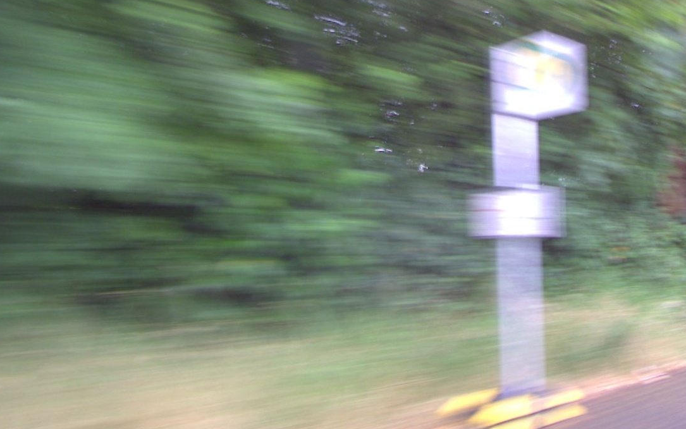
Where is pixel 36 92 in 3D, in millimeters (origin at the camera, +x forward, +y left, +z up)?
(3325, 1512, 584)

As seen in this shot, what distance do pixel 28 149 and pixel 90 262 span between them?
7.33ft

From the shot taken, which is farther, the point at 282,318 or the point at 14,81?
the point at 282,318

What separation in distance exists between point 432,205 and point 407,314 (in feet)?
3.60

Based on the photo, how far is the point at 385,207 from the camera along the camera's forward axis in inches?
254

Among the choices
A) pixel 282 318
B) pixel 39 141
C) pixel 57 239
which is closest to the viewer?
pixel 39 141

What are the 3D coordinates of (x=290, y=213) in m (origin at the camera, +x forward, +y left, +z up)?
(5.34, 0.43, 0.00)

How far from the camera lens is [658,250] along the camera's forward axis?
8992 mm

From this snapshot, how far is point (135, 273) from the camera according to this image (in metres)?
5.54

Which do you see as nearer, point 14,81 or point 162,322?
point 14,81

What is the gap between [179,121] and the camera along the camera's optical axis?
4.94 m

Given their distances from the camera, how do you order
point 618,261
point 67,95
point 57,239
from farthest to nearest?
point 618,261
point 57,239
point 67,95

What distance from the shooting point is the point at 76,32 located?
151 inches

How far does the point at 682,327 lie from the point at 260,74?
238 inches

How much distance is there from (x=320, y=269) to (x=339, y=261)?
0.18m

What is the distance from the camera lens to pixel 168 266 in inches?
211

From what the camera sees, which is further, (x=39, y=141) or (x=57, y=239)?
(x=57, y=239)

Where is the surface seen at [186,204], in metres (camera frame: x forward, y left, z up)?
(5.57, 1.33, 0.08)

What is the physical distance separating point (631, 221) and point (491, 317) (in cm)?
452

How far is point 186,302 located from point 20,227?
1.66m

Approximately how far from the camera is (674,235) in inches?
393

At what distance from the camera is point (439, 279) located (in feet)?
22.4

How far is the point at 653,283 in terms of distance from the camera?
9.04 m
